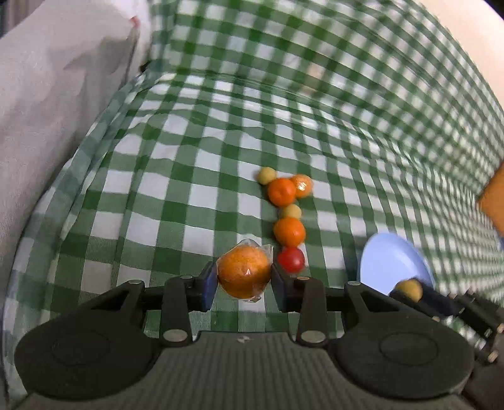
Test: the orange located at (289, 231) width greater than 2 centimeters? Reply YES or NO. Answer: YES
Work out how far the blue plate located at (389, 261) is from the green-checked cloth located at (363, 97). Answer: 40.1 centimeters
